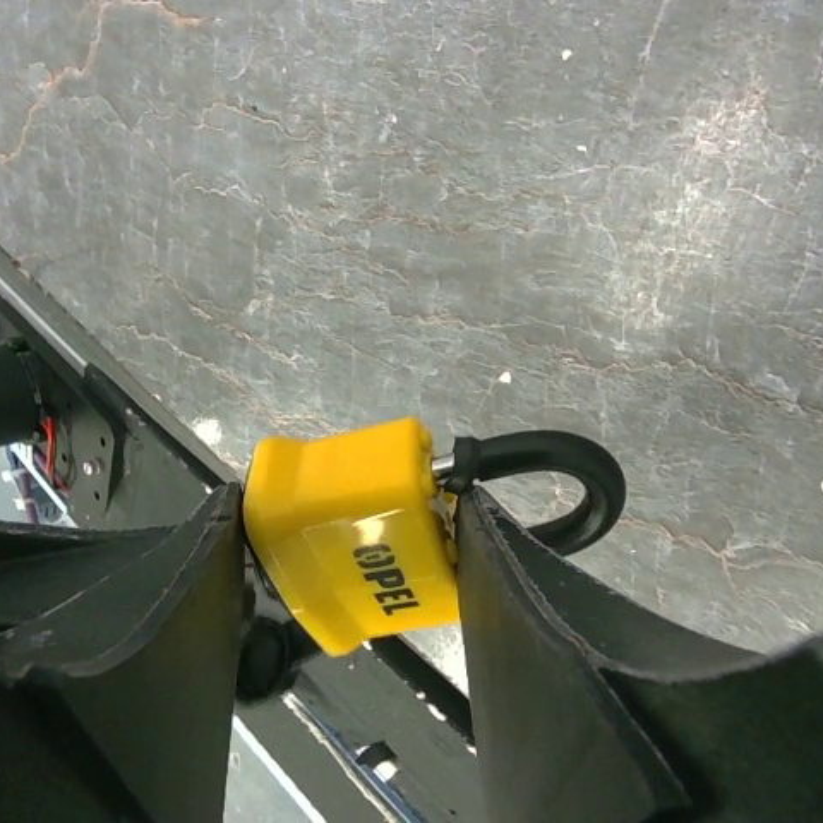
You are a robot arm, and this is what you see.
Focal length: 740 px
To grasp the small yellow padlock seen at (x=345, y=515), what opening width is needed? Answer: roughly 1.4 inches
